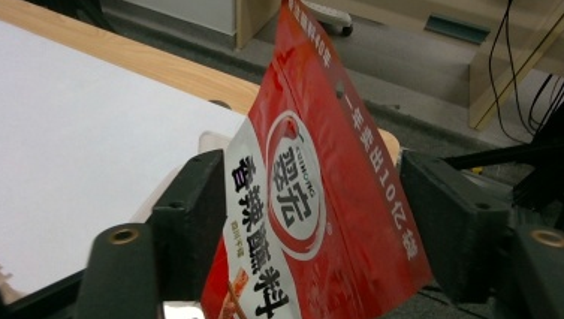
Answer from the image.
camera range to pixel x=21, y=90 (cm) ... 40.0
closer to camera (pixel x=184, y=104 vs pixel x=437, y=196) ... pixel x=437, y=196
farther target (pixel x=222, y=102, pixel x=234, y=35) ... pixel x=234, y=35
